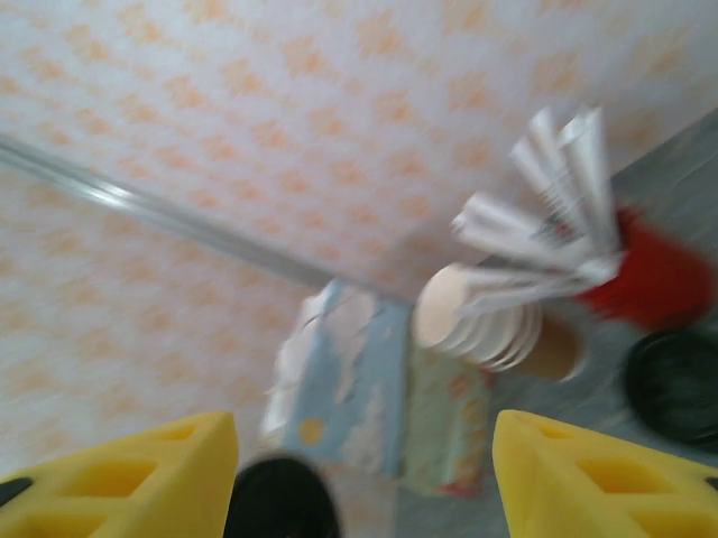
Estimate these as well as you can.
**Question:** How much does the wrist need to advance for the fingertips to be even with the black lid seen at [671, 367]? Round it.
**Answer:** Approximately 0.22 meters.

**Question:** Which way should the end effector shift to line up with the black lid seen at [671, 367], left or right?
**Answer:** The answer is right.

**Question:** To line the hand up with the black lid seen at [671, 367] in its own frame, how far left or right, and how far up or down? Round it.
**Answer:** Move 0.25 meters right and 0.16 meters down.

